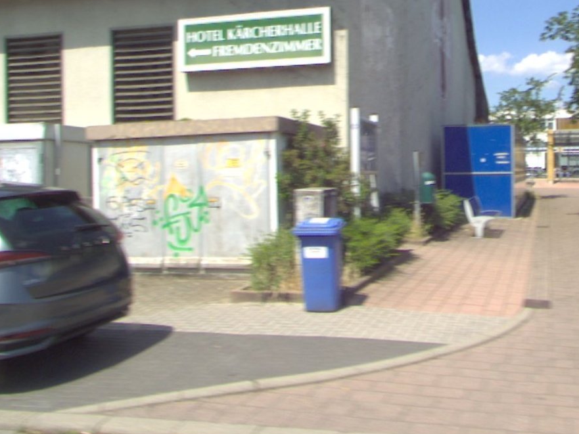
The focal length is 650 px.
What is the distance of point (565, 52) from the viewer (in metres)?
18.6

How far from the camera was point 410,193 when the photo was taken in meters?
13.1

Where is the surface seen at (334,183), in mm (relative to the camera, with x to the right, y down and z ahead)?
(658, -459, 9139)

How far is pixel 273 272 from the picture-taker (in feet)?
25.9

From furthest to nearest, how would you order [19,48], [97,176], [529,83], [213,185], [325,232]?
[529,83] → [19,48] → [97,176] → [213,185] → [325,232]

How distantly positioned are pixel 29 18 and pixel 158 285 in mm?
6943

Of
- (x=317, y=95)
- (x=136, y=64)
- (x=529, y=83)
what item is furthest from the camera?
(x=529, y=83)

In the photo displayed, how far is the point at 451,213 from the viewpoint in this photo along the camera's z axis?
554 inches

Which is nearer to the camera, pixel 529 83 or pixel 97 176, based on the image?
pixel 97 176

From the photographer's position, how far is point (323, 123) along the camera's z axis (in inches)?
364

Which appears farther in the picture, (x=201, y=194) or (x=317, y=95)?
(x=317, y=95)

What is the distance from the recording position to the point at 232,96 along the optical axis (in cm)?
1154

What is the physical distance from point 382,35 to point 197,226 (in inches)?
237

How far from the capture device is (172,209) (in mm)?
9489

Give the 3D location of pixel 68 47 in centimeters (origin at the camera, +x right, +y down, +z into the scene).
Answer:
(-419, -312, 1274)

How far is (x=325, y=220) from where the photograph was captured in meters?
6.78

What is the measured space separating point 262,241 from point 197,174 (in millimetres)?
1339

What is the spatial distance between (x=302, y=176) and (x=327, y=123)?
0.96 metres

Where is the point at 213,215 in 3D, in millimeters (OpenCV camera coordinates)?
(-1031, -28, 9267)

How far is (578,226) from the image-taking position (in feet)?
52.3

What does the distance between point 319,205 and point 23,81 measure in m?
8.33

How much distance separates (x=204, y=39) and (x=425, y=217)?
523cm
